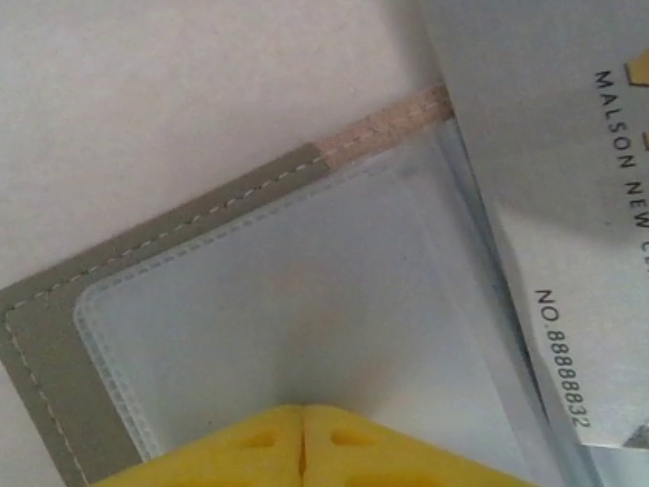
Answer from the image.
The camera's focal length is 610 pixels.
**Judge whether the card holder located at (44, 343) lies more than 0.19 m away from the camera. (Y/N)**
N

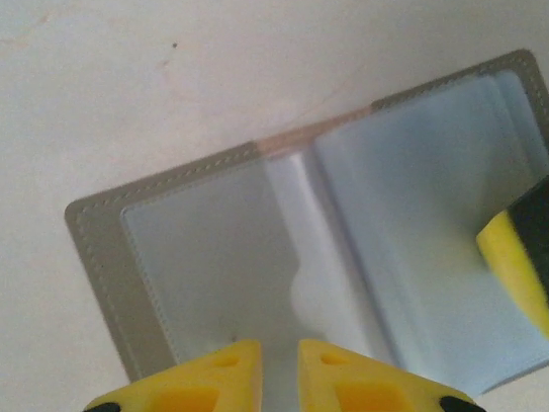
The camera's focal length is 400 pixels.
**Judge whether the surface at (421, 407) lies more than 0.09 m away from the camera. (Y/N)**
N

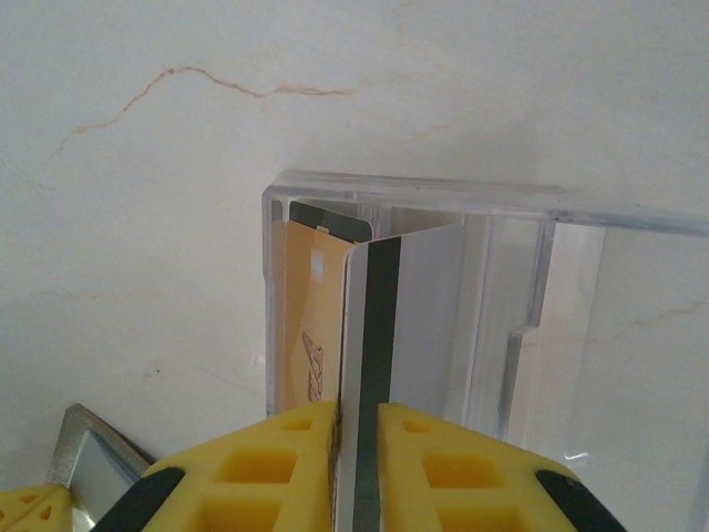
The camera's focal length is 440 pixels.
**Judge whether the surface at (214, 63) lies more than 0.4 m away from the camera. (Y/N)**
N

